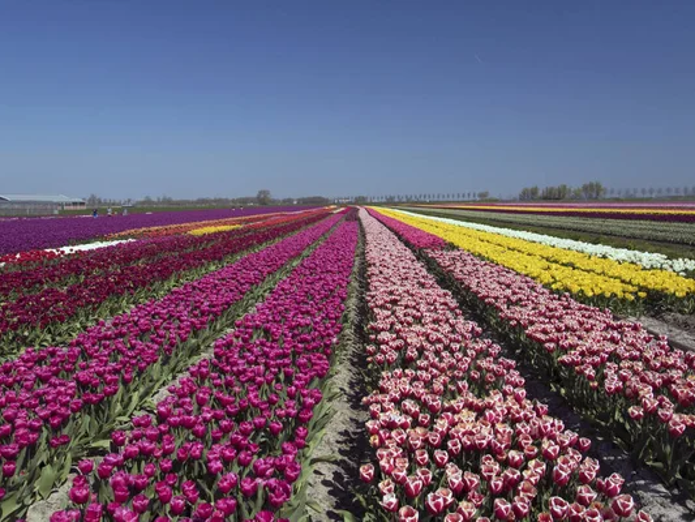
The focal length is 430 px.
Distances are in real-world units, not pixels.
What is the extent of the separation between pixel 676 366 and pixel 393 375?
9.80ft

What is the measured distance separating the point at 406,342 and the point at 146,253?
12405 millimetres

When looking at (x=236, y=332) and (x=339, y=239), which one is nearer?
(x=236, y=332)

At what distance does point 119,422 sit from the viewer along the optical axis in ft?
15.1

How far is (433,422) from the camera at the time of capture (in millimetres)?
4010

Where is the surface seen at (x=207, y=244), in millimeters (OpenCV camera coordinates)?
(-6544, -760, 20506)

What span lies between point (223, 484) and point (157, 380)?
3093mm

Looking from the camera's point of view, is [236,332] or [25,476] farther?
[236,332]

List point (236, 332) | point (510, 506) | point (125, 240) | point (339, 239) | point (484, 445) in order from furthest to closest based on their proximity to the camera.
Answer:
point (125, 240), point (339, 239), point (236, 332), point (484, 445), point (510, 506)

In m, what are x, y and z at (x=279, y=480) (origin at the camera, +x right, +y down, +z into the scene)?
(-0.44, 1.42, 2.81)

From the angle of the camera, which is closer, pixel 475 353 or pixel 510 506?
pixel 510 506

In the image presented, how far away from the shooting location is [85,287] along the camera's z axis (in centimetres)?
859

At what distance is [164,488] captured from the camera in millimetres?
2666

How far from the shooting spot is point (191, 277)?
12.5 meters

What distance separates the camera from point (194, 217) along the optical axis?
46.9 metres

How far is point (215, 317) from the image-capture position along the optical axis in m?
7.75

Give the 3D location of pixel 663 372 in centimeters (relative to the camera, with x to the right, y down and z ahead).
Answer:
(347, 123, 471)

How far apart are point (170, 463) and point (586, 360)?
4215 mm

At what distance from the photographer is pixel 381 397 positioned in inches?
160

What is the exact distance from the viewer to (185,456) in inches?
124

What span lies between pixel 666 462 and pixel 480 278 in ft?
21.0

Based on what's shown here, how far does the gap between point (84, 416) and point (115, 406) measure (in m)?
0.46

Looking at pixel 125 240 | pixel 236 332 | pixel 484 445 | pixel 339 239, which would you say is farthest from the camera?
pixel 125 240
